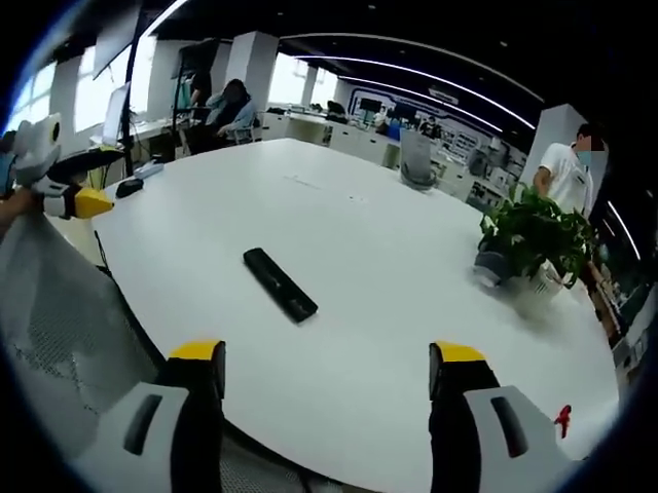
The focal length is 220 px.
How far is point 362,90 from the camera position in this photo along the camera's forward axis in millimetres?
4904

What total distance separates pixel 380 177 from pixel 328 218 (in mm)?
517

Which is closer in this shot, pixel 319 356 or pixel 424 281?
pixel 319 356

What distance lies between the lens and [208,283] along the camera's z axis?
0.294 metres

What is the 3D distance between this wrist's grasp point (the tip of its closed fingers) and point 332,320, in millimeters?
171

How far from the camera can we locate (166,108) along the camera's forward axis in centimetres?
195.4

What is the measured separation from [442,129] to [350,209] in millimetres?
5551

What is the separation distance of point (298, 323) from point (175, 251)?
26.1 cm

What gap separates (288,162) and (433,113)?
5515 mm

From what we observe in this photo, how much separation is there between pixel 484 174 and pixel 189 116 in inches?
148.76

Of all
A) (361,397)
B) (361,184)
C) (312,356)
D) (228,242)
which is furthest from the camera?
(361,184)

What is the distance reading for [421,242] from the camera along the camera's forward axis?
51.2cm

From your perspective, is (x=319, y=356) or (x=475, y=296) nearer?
(x=319, y=356)

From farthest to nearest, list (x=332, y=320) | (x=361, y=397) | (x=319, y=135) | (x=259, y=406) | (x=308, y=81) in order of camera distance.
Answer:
(x=308, y=81) > (x=319, y=135) > (x=332, y=320) > (x=361, y=397) > (x=259, y=406)

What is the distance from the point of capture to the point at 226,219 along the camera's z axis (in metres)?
0.434

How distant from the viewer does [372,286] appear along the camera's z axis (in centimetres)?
36.2

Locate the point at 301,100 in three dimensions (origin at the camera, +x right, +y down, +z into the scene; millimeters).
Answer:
(-658, -3913, 4764)

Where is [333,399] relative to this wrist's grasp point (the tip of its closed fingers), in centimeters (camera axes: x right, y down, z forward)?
(-0.3, 11.5, 7.5)

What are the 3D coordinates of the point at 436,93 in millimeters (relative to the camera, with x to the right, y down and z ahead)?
(2686, -3774, 3821)

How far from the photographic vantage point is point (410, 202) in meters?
0.728

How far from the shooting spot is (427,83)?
12.525ft

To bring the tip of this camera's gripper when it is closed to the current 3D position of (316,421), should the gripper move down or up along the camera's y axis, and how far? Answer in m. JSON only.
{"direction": "down", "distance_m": 0.130}

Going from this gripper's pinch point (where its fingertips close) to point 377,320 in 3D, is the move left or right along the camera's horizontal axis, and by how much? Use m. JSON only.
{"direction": "right", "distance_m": 0.065}

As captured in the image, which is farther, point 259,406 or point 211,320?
point 211,320

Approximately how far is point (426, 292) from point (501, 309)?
21.9 centimetres

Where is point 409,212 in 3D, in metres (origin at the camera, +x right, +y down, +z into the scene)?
(0.266, -0.115, 0.656)

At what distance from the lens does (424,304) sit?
34.7 cm
